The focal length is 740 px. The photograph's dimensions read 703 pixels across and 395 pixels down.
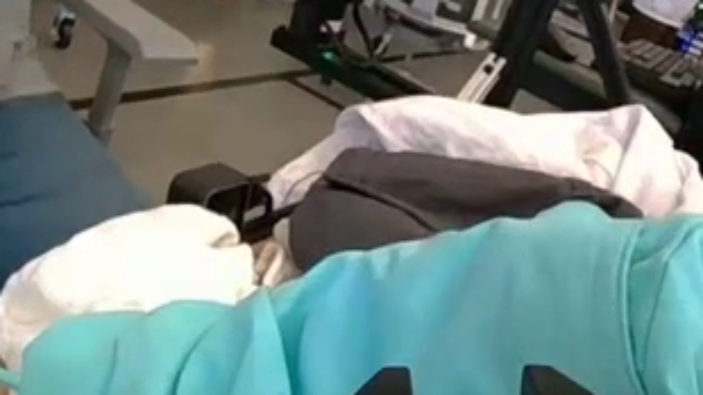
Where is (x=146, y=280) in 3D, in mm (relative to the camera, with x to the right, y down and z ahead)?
(-98, 40, 353)

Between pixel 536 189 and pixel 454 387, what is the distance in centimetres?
31.4

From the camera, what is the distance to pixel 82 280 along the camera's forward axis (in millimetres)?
339

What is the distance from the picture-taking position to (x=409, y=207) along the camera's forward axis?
45.2 cm

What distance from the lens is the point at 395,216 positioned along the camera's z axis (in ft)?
1.446

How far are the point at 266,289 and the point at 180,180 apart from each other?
0.653 ft

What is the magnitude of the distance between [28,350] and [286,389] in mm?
103

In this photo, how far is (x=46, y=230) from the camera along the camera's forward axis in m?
0.663

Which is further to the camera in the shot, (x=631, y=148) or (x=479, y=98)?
(x=479, y=98)

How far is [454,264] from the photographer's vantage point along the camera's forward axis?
8.26 inches

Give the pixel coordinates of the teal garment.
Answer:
[404,362]

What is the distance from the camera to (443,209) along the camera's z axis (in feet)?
1.527

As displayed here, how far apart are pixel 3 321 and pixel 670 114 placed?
3.257 ft

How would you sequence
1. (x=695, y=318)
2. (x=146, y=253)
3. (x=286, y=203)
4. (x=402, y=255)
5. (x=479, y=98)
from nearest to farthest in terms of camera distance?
(x=695, y=318)
(x=402, y=255)
(x=146, y=253)
(x=286, y=203)
(x=479, y=98)

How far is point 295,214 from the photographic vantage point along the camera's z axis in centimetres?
44.3

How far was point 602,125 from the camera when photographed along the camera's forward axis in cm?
57.7

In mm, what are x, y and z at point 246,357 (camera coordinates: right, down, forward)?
(-34, 52, 237)

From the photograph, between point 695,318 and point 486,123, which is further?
point 486,123
